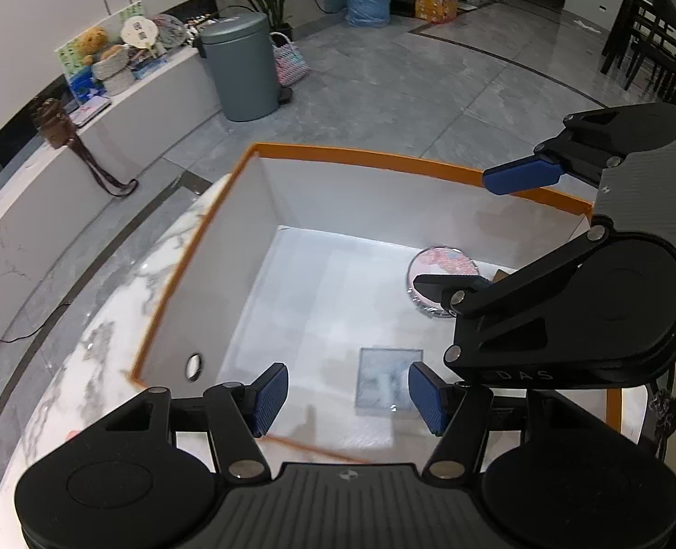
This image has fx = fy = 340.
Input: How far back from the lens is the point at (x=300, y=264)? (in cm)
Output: 32.5cm
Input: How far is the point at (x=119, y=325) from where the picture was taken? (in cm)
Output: 30.7cm
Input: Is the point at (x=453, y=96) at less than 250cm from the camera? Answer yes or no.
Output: Yes
